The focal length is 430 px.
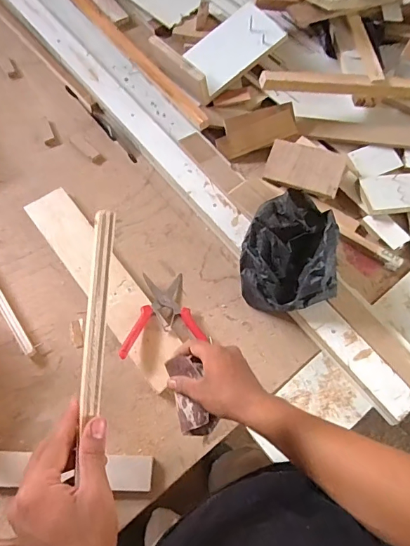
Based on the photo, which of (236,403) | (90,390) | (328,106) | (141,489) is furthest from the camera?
(328,106)

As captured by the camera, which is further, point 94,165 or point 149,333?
point 94,165

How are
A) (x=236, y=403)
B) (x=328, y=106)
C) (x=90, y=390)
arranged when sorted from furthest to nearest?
(x=328, y=106), (x=236, y=403), (x=90, y=390)

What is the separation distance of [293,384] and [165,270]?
0.294 metres

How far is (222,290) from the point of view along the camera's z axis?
764 mm

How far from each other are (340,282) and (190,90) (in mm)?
475

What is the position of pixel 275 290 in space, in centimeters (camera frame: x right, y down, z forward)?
(11.7, 2.9, 70.9)

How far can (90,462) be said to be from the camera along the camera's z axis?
354 millimetres

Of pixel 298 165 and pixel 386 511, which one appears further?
pixel 298 165

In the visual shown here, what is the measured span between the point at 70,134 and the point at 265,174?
40.2cm

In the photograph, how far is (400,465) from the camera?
1.334 ft

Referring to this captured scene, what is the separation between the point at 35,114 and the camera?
2.878 ft

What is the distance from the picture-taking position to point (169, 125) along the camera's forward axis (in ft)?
2.870

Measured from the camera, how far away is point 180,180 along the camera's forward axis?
79.8cm

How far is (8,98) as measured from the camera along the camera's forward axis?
35.08 inches

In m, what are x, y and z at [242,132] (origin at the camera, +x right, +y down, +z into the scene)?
(0.076, -0.283, 0.858)

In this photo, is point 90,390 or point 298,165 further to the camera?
point 298,165

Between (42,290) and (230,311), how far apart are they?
1.072 feet

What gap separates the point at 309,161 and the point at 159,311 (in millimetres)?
405

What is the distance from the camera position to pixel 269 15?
3.043 ft

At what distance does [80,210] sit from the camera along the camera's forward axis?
0.786 m

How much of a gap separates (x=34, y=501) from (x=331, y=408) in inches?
19.86

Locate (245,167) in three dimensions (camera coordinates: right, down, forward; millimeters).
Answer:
(81, -212, 857)
